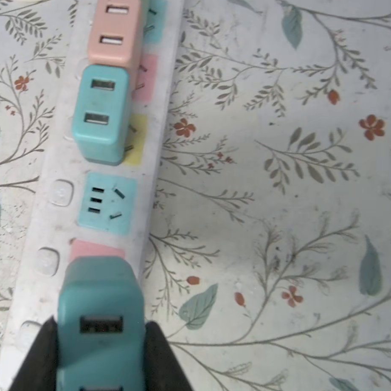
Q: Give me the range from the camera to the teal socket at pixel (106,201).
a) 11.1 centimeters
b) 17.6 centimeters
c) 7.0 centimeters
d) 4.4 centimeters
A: b
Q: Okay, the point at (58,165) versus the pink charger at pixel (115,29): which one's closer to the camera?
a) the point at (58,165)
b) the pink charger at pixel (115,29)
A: b
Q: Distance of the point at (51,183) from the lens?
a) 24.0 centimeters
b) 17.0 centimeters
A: b
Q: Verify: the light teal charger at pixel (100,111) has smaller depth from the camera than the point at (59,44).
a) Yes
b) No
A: a
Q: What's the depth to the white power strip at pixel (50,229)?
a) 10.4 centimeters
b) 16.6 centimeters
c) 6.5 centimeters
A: b
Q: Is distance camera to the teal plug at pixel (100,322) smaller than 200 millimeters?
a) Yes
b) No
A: a
